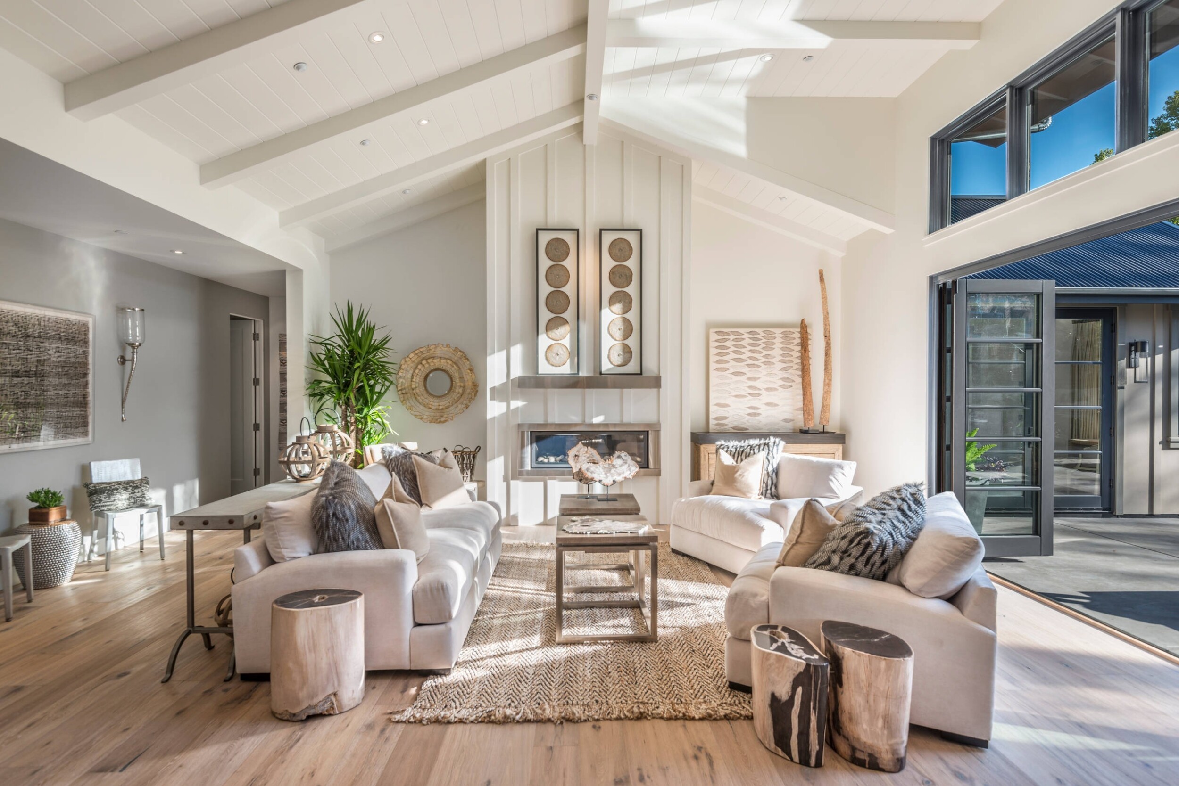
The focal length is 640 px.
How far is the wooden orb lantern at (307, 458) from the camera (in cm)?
376.0
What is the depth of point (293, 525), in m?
2.805
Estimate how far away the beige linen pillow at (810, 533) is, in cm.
275.4
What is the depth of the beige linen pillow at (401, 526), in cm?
297.9
